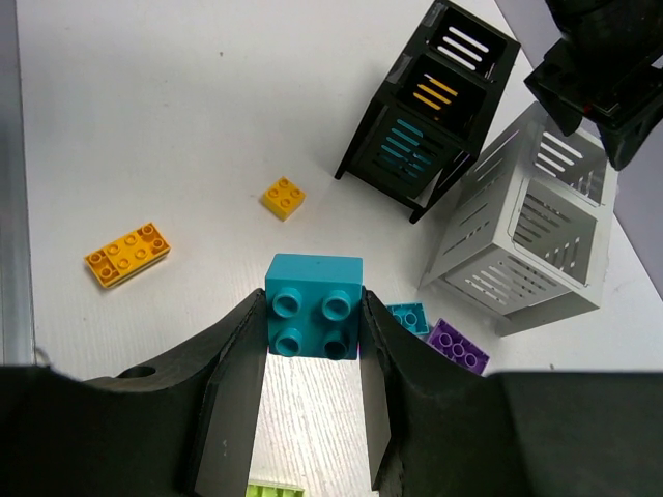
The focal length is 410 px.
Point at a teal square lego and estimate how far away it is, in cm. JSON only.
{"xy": [314, 290], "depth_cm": 13.1}
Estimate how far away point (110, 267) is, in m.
0.348
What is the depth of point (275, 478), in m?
0.333
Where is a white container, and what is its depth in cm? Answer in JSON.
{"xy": [523, 251], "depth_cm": 32.7}
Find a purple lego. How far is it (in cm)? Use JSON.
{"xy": [445, 339], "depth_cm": 40.6}
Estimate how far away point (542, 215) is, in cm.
39.7
